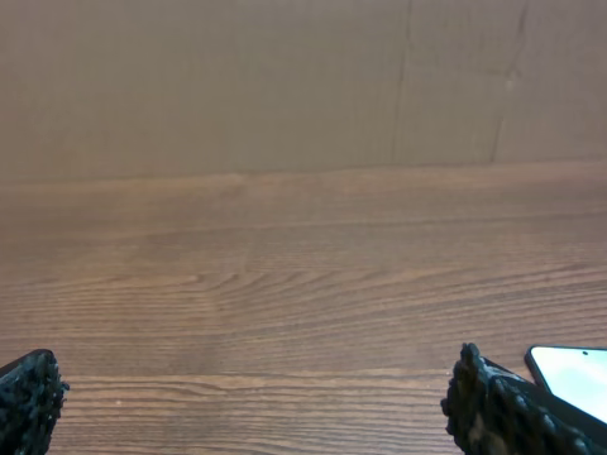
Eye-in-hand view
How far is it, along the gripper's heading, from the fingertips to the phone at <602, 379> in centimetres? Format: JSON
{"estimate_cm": 12.6}

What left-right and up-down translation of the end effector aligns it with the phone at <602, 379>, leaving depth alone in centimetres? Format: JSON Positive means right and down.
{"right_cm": 22.4, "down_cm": 13.5}

